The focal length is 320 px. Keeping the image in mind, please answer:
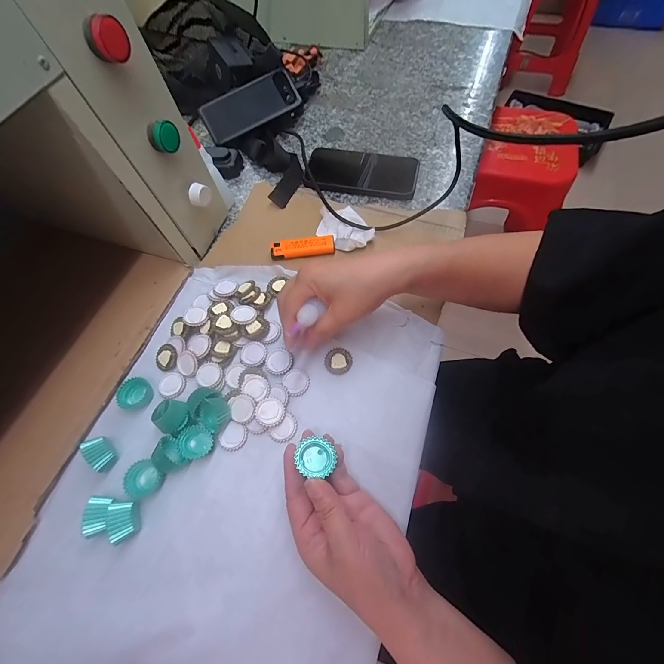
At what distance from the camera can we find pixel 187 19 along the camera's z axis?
1.923 feet

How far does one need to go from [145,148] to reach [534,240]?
38.8 centimetres

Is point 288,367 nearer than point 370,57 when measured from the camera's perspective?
Yes

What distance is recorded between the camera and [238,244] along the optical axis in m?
0.432

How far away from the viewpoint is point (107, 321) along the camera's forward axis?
388 millimetres

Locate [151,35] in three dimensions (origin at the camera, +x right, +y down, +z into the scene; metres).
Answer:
(-0.329, -0.541, 0.586)

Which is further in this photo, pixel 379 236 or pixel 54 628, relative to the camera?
pixel 379 236

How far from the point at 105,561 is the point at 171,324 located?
22.8cm

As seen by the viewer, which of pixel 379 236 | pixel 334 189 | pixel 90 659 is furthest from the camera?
pixel 334 189

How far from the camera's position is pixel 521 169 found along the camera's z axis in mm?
816

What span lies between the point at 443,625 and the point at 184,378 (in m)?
0.311

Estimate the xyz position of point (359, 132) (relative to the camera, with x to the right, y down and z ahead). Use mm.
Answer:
(45, -329, 531)

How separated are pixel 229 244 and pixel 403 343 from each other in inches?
10.58

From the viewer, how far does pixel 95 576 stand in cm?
27.1

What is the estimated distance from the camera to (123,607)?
26.2 centimetres

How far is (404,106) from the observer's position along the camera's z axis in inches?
21.86

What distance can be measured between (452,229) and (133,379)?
16.60 inches

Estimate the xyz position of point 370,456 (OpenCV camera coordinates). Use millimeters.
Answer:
(36, 118, 306)

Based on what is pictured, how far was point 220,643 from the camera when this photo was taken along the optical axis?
24.9 cm

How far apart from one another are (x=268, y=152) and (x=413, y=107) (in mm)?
267

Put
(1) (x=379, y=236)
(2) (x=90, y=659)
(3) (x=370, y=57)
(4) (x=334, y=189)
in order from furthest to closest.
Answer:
(3) (x=370, y=57) > (4) (x=334, y=189) > (1) (x=379, y=236) > (2) (x=90, y=659)

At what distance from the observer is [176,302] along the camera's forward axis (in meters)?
0.387

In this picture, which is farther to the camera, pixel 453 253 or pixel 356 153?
pixel 356 153
